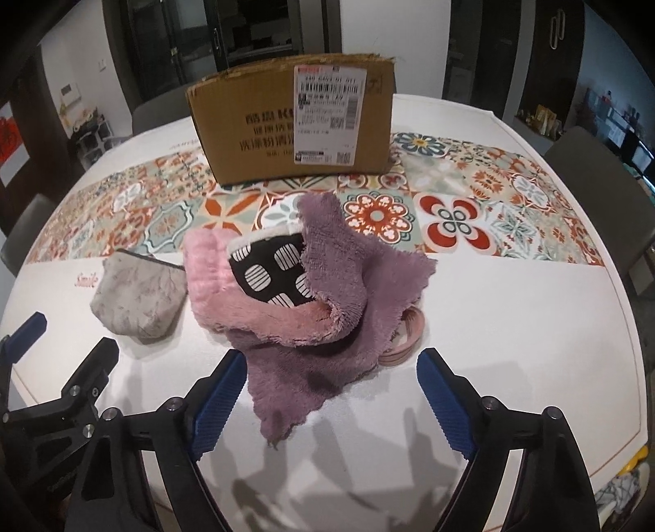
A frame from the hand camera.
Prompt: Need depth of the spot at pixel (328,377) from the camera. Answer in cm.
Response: Along the camera's viewing axis, the spot at pixel (328,377) is 16.3 centimeters out.

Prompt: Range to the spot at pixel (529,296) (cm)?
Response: The distance between the camera and the spot at pixel (529,296) comes out to 19.6 centimeters.

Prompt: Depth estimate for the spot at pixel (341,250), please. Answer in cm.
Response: The distance between the lens and the spot at pixel (341,250) is 16.8 centimeters.

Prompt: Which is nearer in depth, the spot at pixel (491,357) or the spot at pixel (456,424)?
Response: When the spot at pixel (491,357) and the spot at pixel (456,424) are compared by distance to the camera, the closer is the spot at pixel (456,424).

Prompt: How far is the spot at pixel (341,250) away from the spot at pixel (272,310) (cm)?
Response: The actual distance between the spot at pixel (341,250) and the spot at pixel (272,310) is close to 6.0 centimeters.

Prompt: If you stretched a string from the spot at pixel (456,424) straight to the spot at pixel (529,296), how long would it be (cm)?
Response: distance from the spot at pixel (456,424) to the spot at pixel (529,296) is roughly 20.3 centimeters

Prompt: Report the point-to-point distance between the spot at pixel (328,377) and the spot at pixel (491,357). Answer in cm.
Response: The actual distance between the spot at pixel (328,377) and the spot at pixel (491,357) is close to 13.3 centimeters.

